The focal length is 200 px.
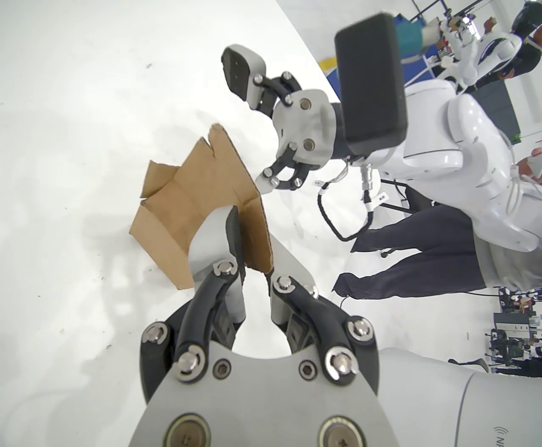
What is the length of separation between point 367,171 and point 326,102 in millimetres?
85

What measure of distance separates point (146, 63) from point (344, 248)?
1.464 feet

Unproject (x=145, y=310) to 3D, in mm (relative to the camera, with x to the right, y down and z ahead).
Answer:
(-122, 85, 205)

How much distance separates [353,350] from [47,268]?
0.243m

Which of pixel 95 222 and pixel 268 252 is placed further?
pixel 95 222

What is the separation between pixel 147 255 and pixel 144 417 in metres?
0.193

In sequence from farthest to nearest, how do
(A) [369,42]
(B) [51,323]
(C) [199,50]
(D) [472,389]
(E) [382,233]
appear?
(E) [382,233], (C) [199,50], (D) [472,389], (B) [51,323], (A) [369,42]

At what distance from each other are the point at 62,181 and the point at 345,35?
0.258m

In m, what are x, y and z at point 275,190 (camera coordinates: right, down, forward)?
(0.021, -0.064, 0.342)

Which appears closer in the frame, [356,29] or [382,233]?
[356,29]

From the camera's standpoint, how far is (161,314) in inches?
8.37

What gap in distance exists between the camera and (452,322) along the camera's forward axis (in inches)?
114.72

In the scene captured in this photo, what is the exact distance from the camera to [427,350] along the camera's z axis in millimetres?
2164

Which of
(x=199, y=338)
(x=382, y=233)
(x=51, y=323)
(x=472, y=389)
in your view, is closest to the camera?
(x=199, y=338)

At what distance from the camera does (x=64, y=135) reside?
7.48 inches

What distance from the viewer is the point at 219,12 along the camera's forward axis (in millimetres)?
346

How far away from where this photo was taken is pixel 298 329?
0.078m

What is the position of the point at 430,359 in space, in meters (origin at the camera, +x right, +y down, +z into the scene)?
(0.251, 0.198, 0.285)

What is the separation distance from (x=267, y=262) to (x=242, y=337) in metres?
0.205

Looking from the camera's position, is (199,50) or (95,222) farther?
(199,50)

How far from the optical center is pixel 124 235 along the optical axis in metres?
0.206

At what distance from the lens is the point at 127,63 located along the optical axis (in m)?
0.238

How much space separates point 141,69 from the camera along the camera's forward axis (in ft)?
0.810
